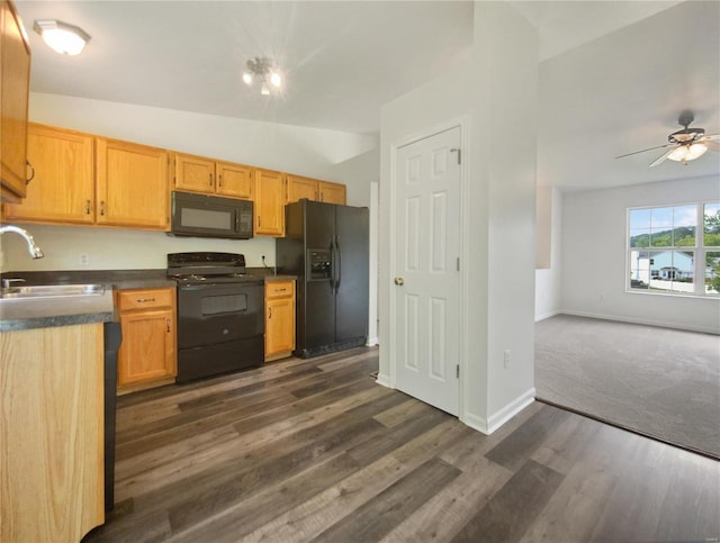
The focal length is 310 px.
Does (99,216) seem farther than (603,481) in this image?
Yes

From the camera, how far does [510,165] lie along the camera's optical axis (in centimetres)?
219

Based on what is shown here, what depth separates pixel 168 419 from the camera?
2207mm

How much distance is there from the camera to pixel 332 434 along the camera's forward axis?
2.03m

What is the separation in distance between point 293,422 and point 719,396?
3.53 meters

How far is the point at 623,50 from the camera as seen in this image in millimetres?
2299

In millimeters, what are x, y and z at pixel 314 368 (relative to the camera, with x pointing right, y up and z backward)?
(-475, -1009, -3213)

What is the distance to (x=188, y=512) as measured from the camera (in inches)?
55.7

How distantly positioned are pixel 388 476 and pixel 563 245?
6.89m

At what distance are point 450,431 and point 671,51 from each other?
126 inches

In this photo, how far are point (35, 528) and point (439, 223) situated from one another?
2533 millimetres

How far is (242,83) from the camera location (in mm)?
2848

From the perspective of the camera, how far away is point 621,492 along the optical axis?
1.54 m

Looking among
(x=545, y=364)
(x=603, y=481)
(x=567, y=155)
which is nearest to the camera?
(x=603, y=481)

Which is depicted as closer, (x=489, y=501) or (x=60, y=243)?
(x=489, y=501)

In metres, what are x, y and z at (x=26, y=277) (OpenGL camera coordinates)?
(-2.79, -0.05, -2.58)

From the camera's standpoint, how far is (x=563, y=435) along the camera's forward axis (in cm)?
203

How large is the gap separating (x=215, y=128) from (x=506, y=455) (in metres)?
4.06

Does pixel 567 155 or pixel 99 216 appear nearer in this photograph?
pixel 99 216

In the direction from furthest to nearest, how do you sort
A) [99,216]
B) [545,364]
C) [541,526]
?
[545,364], [99,216], [541,526]

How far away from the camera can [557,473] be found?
167cm

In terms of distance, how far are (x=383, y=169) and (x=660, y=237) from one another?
6.04 m

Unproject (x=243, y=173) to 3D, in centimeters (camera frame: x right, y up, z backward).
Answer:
(-129, 108, -341)
